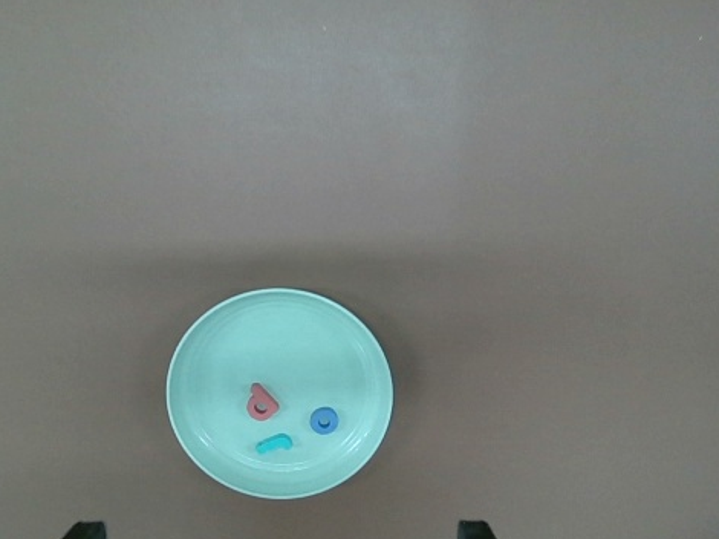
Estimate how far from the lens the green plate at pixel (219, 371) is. 0.524 metres
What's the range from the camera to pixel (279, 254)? 0.513 metres
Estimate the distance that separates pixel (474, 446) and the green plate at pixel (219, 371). 0.250 metres
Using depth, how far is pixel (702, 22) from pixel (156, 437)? 0.585 metres
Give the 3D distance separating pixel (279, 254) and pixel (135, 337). 0.150 metres
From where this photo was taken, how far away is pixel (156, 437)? 0.536 metres
